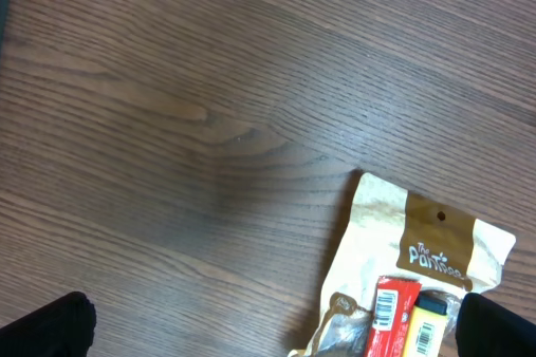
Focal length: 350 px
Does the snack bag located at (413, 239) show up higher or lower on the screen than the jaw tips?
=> higher
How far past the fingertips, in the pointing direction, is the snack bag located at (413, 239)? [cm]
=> 14.8
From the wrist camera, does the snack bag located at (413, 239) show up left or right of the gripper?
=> right
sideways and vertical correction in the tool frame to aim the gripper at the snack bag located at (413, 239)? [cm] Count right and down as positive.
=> 11.2, 7.6
